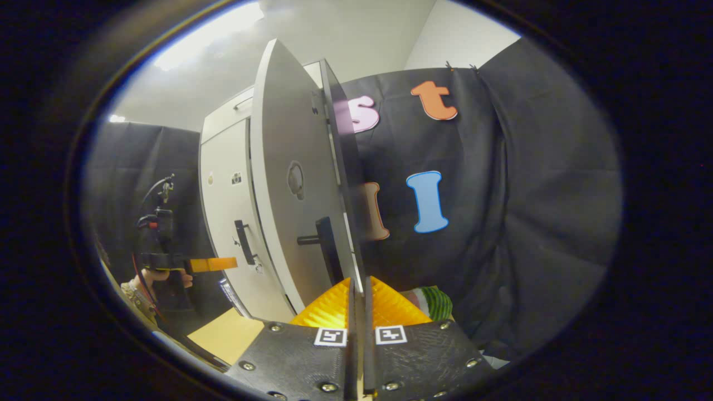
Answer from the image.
(1) What distance is the spot at (265, 226) from the camera at?
[1] 11.2 cm
[2] 15.9 cm
[3] 22.4 cm
Solution: [1]
(2) Verify: the spot at (470, 306) has smaller depth from the camera than the spot at (456, 89).
[1] No
[2] Yes
Solution: [1]
(3) farther from camera: the spot at (382, 76) or the spot at (282, 265)?
[1] the spot at (382, 76)
[2] the spot at (282, 265)
Solution: [1]
(4) Is the spot at (442, 301) nearer the camera than the spot at (391, 98) is?
[1] Yes
[2] No
Solution: [1]
(5) If you measured straight from the spot at (265, 226) to the spot at (382, 76) with a ruler, what would you get?
[1] 63.4 cm
[2] 34.4 cm
[3] 18.7 cm
Solution: [1]
